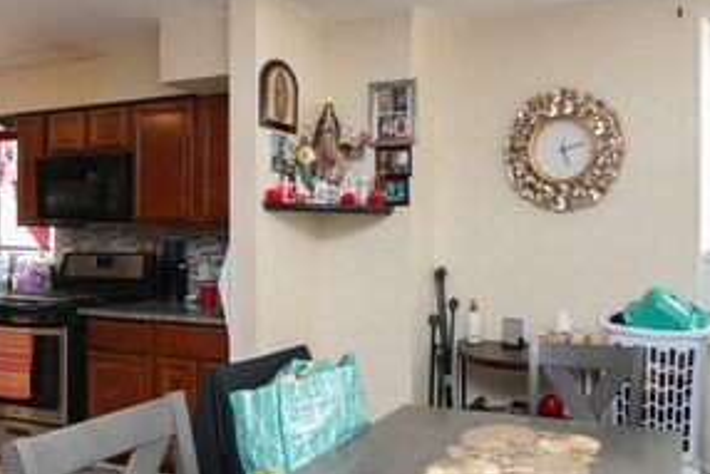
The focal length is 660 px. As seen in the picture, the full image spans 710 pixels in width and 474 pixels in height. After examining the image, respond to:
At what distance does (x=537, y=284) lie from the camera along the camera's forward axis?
132 inches

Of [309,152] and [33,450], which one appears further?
[309,152]

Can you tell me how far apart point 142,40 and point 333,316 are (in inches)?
81.6

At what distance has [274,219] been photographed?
337 cm

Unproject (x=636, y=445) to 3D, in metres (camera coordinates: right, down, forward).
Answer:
(0.75, 0.55, 1.65)

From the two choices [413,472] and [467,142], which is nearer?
[413,472]

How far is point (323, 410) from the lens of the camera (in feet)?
5.79

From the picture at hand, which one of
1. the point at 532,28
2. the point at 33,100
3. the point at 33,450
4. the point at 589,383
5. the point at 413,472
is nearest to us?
the point at 33,450

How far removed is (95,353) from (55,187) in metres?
1.21

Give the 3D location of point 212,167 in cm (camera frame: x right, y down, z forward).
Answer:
(-77, -40, 393)

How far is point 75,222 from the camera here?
4.44 metres

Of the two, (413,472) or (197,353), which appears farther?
(197,353)

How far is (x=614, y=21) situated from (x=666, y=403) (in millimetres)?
1840

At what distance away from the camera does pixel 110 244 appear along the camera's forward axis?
482cm

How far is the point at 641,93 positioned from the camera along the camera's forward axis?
3026mm

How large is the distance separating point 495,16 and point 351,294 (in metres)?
1.67

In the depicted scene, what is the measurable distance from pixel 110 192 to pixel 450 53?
2.23 meters

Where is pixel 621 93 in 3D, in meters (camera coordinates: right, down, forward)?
(1.33, -0.71, 3.08)

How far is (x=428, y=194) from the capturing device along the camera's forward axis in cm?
354

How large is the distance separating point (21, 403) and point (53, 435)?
3.13 meters

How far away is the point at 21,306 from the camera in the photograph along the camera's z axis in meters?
4.08

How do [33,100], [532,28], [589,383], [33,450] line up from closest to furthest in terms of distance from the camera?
[33,450] < [589,383] < [532,28] < [33,100]

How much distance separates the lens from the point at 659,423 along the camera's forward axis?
8.56ft
